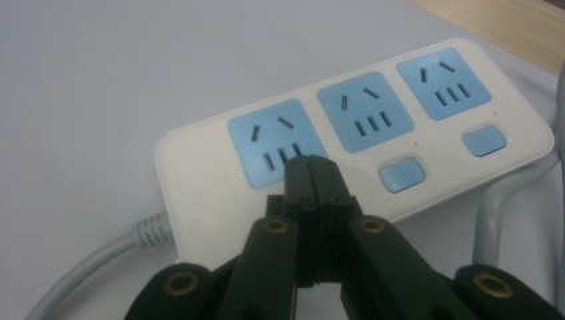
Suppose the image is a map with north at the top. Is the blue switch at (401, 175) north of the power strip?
No.
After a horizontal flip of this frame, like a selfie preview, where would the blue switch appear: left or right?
Left.
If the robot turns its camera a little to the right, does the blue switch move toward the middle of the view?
Yes.
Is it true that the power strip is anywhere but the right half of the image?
No.
